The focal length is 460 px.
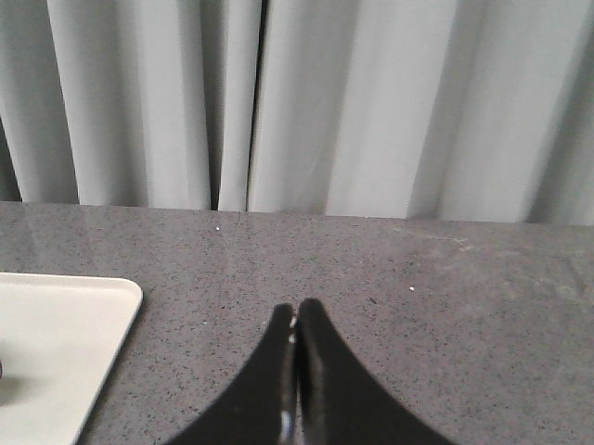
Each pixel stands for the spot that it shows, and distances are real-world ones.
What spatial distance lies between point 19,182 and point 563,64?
29.59 inches

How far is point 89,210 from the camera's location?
2.127 feet

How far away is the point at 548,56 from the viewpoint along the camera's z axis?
576 millimetres

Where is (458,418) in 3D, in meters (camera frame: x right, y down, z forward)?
(0.135, 0.170, 0.379)

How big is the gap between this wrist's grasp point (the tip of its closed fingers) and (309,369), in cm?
3.3

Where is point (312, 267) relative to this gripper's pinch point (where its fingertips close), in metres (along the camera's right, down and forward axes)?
(0.019, 0.036, 0.439)

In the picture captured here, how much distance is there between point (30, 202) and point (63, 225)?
9.5cm

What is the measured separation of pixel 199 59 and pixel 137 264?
264 millimetres

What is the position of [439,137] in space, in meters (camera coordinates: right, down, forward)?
(0.200, -0.102, 0.630)

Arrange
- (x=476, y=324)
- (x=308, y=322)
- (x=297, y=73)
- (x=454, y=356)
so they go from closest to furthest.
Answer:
(x=308, y=322) → (x=454, y=356) → (x=476, y=324) → (x=297, y=73)

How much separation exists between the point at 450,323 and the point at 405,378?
99 millimetres

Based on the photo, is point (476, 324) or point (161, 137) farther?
point (161, 137)

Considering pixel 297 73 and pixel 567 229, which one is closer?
pixel 297 73

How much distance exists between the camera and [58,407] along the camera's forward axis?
0.367 m

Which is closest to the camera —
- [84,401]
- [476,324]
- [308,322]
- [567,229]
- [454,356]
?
[308,322]

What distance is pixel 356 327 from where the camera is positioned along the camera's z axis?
18.39 inches

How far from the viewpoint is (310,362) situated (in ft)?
0.277

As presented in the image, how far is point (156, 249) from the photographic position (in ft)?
1.878

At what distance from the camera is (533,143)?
0.626 meters

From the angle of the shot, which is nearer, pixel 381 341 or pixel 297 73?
pixel 381 341

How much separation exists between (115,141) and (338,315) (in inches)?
15.69

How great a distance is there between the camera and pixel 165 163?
25.37 inches

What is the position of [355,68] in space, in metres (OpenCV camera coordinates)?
(0.081, -0.191, 0.608)

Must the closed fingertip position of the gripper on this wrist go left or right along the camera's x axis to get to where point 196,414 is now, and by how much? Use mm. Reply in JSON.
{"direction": "left", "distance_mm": 82}

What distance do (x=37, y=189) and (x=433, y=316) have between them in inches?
22.72

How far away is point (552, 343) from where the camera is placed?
18.13 inches

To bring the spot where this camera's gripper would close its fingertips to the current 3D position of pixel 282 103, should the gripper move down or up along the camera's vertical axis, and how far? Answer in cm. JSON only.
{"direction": "up", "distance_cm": 17.3}
